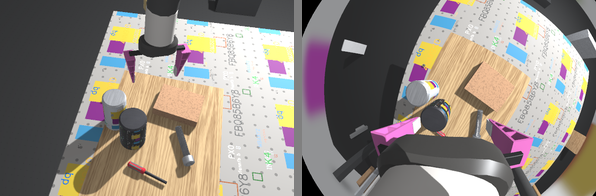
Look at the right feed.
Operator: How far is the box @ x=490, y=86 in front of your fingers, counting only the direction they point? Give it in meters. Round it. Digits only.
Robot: 0.18
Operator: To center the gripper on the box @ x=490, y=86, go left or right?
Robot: right
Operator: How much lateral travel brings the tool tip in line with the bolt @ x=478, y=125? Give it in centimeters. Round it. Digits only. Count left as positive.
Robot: -8
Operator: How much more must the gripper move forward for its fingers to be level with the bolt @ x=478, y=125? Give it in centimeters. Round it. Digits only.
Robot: 19
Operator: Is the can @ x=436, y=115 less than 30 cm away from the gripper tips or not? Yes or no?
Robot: Yes
